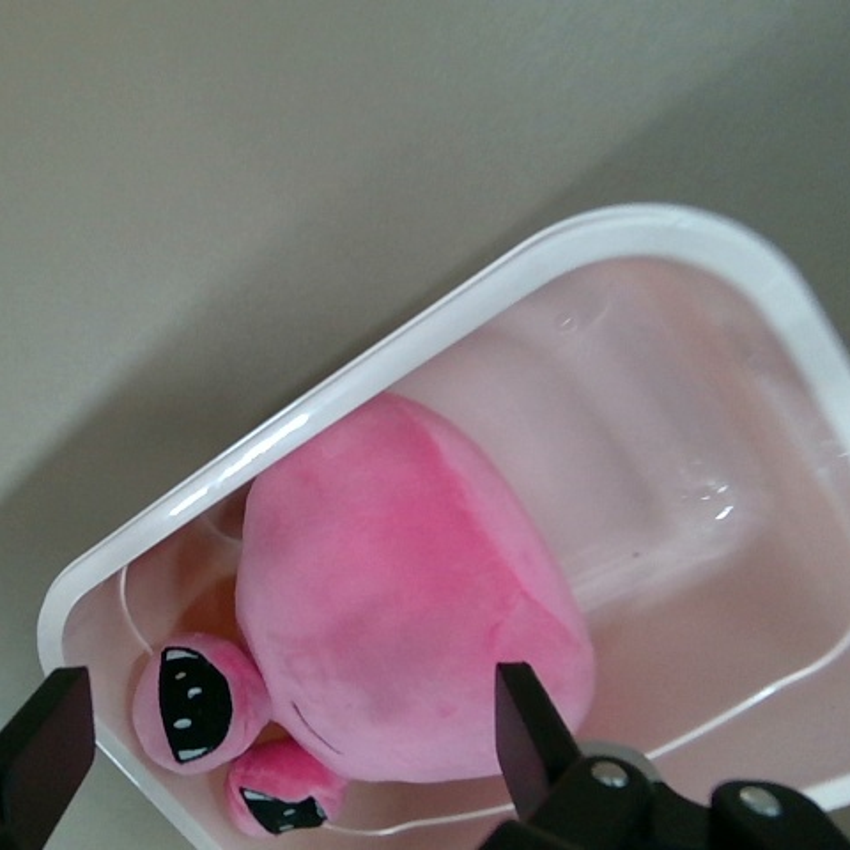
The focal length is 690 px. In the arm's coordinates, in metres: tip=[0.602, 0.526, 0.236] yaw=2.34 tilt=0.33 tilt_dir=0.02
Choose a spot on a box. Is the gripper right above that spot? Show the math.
Box: pixel (645, 367)
Spot straight below the gripper: (371, 488)
Offset right in the picture ≈ 0.114 m
Offset up in the picture ≈ 0.024 m
Picture right, in the arm's axes = (cos(yaw), sin(yaw)) = (cos(2.34), sin(2.34)) = (-0.696, 0.718)
Picture up, in the arm's axes = (-sin(yaw), cos(yaw)) = (-0.718, -0.696)
Move = offset right * picture right + offset up * picture up = 0.114 * (-0.696, 0.718) + 0.024 * (-0.718, -0.696) = (-0.097, 0.065) m
Goal = tip + move = (0.602, 0.526) + (-0.097, 0.065) = (0.505, 0.591) m
Distance to move = sqrt((-0.097)^2 + 0.065^2) = 0.117 m
Lined up (within 0.02 m)? 0.117 >= 0.02, so no
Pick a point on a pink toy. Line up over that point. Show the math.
Pink toy: pixel (397, 574)
Spot straight below the gripper: (371, 488)
Offset right in the picture ≈ 0.012 m
Offset up in the picture ≈ -0.030 m
Picture right, in the arm's axes = (cos(yaw), sin(yaw)) = (cos(2.34), sin(2.34)) = (-0.696, 0.718)
Picture up, in the arm's axes = (-sin(yaw), cos(yaw)) = (-0.718, -0.696)
Move = offset right * picture right + offset up * picture up = 0.012 * (-0.696, 0.718) + (-0.030) * (-0.718, -0.696) = (0.013, 0.029) m
Goal = tip + move = (0.602, 0.526) + (0.013, 0.029) = (0.615, 0.555) m
Distance to move = sqrt(0.013^2 + 0.029^2) = 0.032 m
Lined up already (within 0.02 m)? 0.032 >= 0.02, so no
